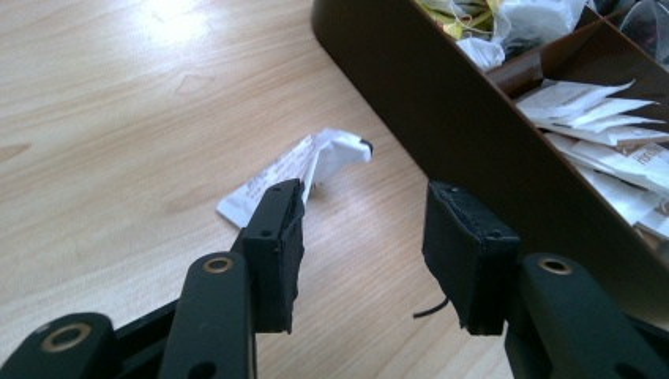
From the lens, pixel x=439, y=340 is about 14.5 centimeters away.
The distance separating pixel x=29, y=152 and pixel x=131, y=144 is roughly 3.8 centimeters.
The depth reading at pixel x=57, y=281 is 12.4 centimeters.
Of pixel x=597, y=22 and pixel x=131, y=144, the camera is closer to pixel x=131, y=144.
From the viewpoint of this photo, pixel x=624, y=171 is 15.6 centimeters away.
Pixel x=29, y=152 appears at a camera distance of 14.1 centimeters.
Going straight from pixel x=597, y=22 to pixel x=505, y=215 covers 13.2 centimeters.
